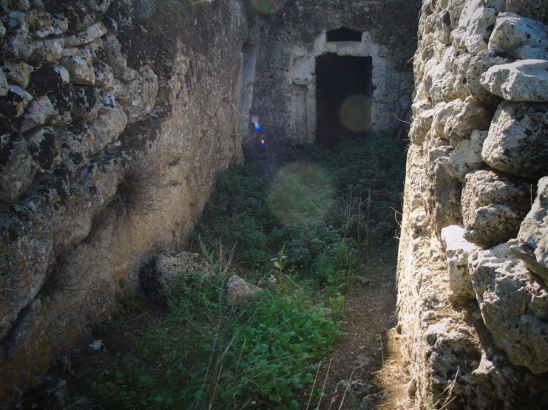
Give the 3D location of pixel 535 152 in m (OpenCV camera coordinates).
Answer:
(1.09, -0.22, 2.05)

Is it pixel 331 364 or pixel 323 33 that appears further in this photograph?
pixel 323 33

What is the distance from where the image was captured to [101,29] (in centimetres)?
401

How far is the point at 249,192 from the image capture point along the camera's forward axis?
254 inches

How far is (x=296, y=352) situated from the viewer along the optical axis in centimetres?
334

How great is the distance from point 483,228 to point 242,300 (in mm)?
2387

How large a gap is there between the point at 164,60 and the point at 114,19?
68cm

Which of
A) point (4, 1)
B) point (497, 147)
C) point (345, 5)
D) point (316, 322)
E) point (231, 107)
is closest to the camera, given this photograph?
point (497, 147)

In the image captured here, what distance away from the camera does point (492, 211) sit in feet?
6.81

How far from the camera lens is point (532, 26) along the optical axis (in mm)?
2395

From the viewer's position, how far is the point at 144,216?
438cm

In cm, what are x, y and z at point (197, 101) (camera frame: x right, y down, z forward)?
(-82, -112, 550)

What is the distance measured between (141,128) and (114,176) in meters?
0.67

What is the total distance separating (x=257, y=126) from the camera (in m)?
8.16

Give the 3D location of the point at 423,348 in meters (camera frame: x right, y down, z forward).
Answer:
(0.71, 0.68, 2.35)

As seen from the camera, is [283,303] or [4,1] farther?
[283,303]

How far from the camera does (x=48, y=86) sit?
3.40m

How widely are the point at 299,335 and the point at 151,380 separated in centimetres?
110

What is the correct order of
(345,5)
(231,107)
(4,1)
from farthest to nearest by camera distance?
1. (345,5)
2. (231,107)
3. (4,1)

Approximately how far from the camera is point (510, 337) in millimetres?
1824

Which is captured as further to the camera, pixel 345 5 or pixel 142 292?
pixel 345 5

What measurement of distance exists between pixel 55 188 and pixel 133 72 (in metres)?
1.46

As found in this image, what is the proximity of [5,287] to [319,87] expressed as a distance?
321 inches
